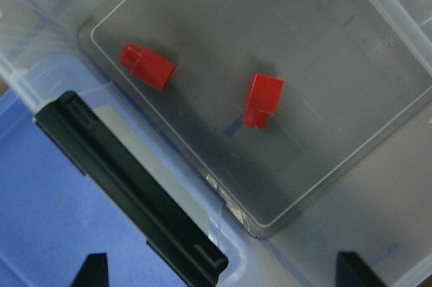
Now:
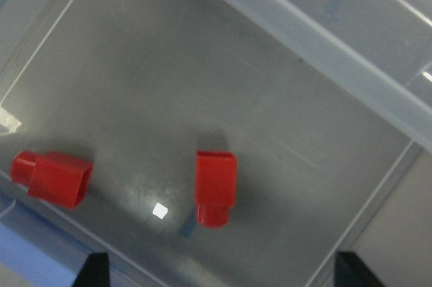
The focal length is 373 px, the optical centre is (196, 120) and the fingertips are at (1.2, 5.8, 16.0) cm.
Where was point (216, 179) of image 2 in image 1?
[266, 92]
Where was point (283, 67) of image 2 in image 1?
[330, 27]
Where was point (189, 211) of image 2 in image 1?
[235, 118]
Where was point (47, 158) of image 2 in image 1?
[149, 52]
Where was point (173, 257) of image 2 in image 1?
[216, 148]
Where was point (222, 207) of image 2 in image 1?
[265, 114]
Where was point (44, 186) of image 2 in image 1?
[145, 69]
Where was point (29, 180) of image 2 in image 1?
[134, 64]
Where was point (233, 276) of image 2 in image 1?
[256, 171]
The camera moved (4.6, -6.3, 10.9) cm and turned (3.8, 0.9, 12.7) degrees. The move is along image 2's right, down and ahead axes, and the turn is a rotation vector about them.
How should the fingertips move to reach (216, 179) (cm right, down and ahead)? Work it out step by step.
Match in image 1: (266, 92)
Lens distortion: small
Corrected for the turn = (266, 92) rotated by (-3.8, -0.9, -12.7) degrees = (255, 103)
Disparity in y = 103 − 179 = -76 px
Pixels from centre = 103 − 120 = -17 px
Depth = (focal length × move down − pixels from centre × move ahead) ÷ disparity = (373 × (-6.3) − (-17) × 10.9) ÷ (-76) = (-2349.9 − (-185.3)) ÷ (-76) = -2164.6 ÷ (-76) = 28.5 cm
Right of the camera = (x − centre x) × depth ÷ focal length = (216 − 196) × 28.5 ÷ 373 = 1.5 cm
Down from the camera = (y − centre y) × depth ÷ focal length = (179 − 120) × 28.5 ÷ 373 = 4.5 cm
Offset = (right, down, depth) − fingertips = (1.5, 4.5, 28.5) − (1.2, 5.8, 16.0) = (0.3, -1.3, 12.5) cm
Is that point where the fingertips would close? no
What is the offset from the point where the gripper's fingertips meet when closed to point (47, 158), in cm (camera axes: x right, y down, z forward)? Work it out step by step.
Match in image 1: (149, 52)
Lens distortion: small
Corrected for the turn = (149, 52) rotated by (-3.8, -0.9, -12.7) degrees = (133, 89)
Disparity in x = 133 − 47 = 86 px
Pixels from centre = 133 − 196 = -63 px
Depth = (focal length × move right − pixels from centre × move ahead) ÷ disparity = (373 × 4.6 − (-63) × 10.9) ÷ 86 = (1715.8 − (-686.7)) ÷ 86 = 2402.5 ÷ 86 = 27.9 cm
Right of the camera = (x − centre x) × depth ÷ focal length = (47 − 196) × 27.9 ÷ 373 = -11.1 cm
Down from the camera = (y − centre y) × depth ÷ focal length = (158 − 120) × 27.9 ÷ 373 = 2.8 cm
Offset = (right, down, depth) − fingertips = (-11.1, 2.8, 27.9) − (1.2, 5.8, 16.0) = (-12.3, -3.0, 11.9) cm
Is that point where the fingertips would close? no
